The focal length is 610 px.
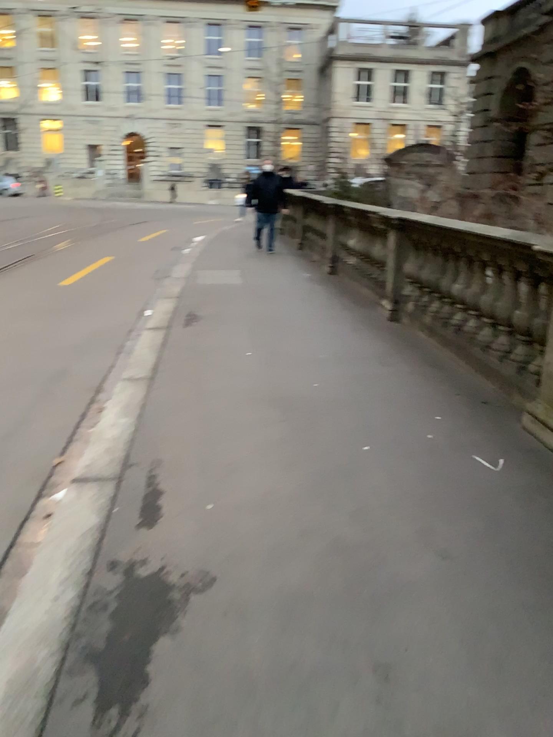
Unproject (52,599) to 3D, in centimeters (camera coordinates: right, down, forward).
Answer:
(-80, 85, 218)

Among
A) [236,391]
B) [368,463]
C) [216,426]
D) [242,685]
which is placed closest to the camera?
[242,685]

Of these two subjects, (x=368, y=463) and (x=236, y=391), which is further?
(x=236, y=391)

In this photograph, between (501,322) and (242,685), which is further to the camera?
(501,322)

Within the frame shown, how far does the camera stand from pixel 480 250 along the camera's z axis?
439cm

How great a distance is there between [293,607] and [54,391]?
2868 millimetres

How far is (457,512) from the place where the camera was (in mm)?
2695

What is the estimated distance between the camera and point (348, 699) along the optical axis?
174 cm

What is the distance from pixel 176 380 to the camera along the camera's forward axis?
439 cm

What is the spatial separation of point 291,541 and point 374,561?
1.16ft

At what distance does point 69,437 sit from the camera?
3.69 m

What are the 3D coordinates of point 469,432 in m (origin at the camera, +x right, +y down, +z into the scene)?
(1.13, 0.41, 3.53)

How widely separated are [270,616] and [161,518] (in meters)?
0.79

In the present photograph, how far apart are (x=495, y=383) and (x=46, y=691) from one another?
3.32 metres

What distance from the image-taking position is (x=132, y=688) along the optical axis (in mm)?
1784

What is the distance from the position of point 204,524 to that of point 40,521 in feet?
2.54

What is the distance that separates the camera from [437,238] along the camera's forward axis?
4.90 metres

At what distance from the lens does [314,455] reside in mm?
3266

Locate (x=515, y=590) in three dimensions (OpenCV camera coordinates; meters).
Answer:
(0.87, 0.83, 2.19)

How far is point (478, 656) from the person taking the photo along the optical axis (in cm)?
190

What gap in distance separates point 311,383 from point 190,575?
86.8 inches

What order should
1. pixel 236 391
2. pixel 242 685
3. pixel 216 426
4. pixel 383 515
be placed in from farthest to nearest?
pixel 236 391 → pixel 216 426 → pixel 383 515 → pixel 242 685

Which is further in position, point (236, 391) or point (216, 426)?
point (236, 391)
